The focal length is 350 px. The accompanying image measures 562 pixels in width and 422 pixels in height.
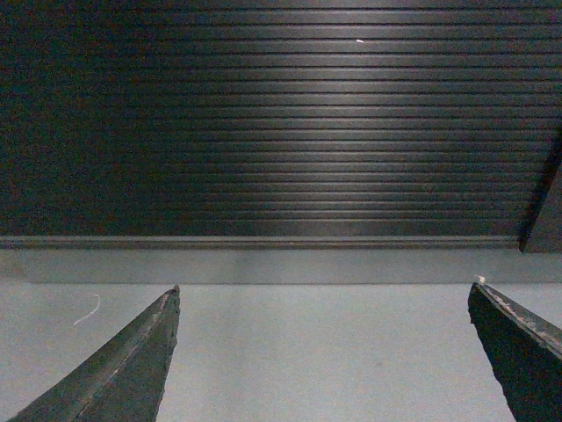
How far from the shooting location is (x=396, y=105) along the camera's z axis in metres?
0.669

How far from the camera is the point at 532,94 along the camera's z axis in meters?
0.659

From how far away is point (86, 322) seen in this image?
2.606 ft

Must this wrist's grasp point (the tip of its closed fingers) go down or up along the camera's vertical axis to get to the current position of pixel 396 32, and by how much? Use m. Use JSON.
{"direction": "up", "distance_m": 0.344}

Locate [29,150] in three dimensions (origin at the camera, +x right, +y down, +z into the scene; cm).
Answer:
(-51.5, -13.3, 69.1)

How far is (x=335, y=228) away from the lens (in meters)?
0.806

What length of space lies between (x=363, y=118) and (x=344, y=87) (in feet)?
0.230

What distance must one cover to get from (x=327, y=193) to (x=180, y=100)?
1.137ft

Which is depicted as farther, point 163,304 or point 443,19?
point 443,19

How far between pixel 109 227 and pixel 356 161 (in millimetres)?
563

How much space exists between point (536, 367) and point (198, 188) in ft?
2.379

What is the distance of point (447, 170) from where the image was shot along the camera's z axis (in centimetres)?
72.8

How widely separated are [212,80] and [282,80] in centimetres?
13.0

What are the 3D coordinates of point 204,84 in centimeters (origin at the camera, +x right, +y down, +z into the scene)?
(-15.9, -24.7, 65.1)

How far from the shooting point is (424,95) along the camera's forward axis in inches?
25.96

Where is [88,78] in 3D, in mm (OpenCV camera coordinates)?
(-370, -256, 642)

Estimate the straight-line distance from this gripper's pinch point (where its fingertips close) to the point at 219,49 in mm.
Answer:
632

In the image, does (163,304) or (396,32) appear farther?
(396,32)

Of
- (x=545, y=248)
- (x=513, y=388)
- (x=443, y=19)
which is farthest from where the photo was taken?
(x=545, y=248)

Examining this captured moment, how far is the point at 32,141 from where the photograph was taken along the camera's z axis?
68.2 cm

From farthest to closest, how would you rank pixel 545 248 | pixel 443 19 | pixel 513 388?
1. pixel 545 248
2. pixel 443 19
3. pixel 513 388

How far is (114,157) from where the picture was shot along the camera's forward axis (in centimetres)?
70.7

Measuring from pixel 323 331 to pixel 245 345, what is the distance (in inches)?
6.88

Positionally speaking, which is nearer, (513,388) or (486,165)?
(513,388)

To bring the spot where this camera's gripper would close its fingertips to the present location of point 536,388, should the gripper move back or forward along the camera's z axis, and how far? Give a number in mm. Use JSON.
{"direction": "back", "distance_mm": 26}

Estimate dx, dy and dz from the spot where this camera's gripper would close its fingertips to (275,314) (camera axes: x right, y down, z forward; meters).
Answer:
(-0.043, 0.203, 0.724)

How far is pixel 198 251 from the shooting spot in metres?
0.849
